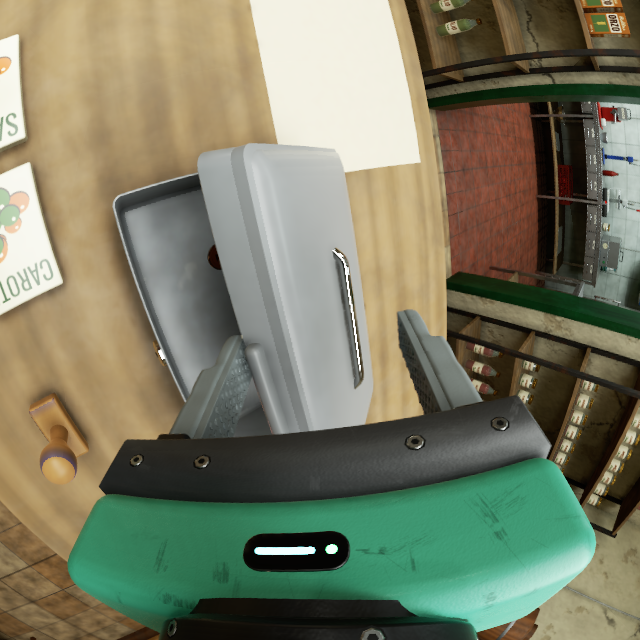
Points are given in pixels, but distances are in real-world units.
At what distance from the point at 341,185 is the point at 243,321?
0.473 ft

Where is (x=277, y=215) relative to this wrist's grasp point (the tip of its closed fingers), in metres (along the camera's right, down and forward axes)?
(-0.019, -0.054, -0.032)

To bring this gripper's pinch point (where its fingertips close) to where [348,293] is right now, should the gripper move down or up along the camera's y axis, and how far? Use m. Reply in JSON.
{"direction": "up", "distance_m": 0.028}

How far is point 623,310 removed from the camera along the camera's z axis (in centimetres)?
134.3

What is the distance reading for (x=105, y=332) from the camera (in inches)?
9.36

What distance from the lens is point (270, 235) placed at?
0.432 feet

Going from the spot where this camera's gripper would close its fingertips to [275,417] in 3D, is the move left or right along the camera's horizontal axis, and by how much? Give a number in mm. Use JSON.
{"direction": "left", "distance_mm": 25}

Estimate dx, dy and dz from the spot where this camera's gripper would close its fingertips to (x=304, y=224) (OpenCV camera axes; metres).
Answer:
(-0.009, -0.058, -0.005)

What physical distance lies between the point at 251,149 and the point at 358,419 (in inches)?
8.61

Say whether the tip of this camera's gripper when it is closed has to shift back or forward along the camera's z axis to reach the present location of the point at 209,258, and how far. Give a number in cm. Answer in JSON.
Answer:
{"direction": "forward", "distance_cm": 11.4}

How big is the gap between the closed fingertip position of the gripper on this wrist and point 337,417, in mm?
67

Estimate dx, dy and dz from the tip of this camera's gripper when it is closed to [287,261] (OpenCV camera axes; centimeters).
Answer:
(-1.6, -3.6, -2.3)

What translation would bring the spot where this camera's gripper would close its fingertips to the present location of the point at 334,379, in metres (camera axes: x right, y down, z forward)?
(0.008, 0.027, 0.037)

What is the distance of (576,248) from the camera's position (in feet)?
11.882

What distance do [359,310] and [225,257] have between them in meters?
0.161

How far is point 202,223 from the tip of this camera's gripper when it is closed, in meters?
0.174

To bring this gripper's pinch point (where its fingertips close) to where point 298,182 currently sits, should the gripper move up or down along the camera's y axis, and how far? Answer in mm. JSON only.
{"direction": "up", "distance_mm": 78}

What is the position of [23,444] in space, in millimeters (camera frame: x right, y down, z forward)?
(-268, 112, 197)

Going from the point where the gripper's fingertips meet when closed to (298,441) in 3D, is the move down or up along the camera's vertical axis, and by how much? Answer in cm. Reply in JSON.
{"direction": "down", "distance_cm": 1.9}

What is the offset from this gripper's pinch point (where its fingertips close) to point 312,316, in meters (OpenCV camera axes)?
(-0.005, -0.012, 0.003)
